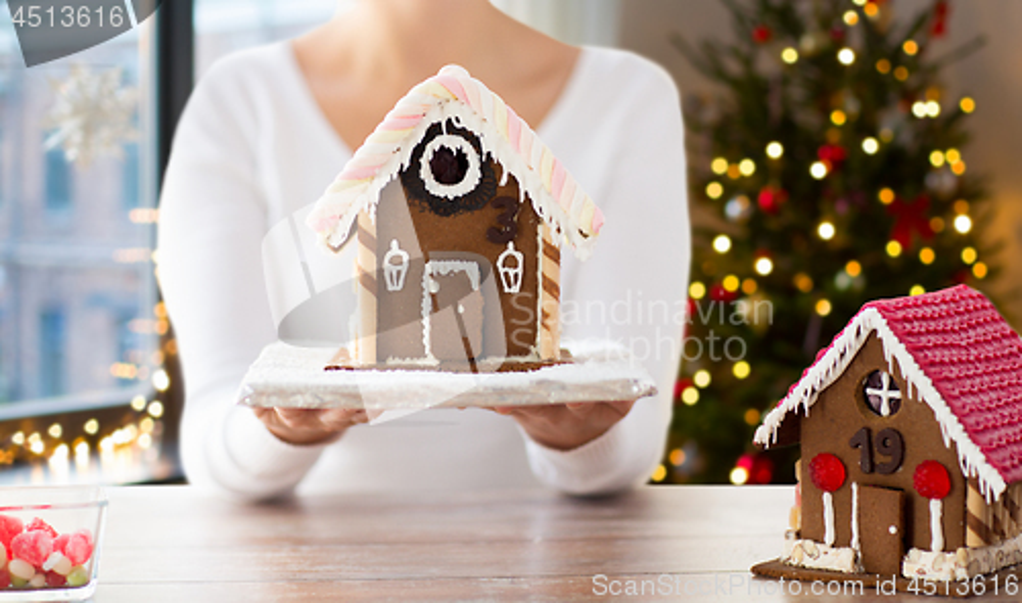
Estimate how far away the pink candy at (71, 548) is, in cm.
68.3
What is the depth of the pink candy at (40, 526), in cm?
69.3
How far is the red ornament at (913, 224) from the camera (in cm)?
236.7
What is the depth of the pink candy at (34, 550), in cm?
67.2
